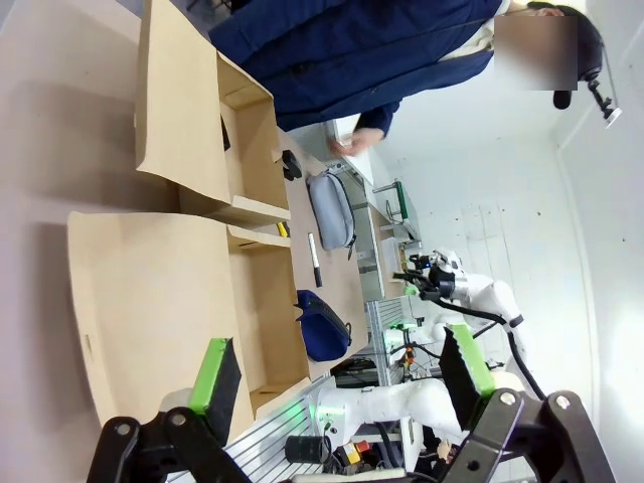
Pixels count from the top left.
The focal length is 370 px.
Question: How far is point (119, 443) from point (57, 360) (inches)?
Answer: 10.8in

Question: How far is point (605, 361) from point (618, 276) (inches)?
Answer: 30.8in

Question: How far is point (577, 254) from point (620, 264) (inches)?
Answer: 23.7in

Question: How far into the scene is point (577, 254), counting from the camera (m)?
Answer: 2.834m

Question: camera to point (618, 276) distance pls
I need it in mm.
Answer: 2272mm

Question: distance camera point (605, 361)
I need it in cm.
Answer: 240.0cm

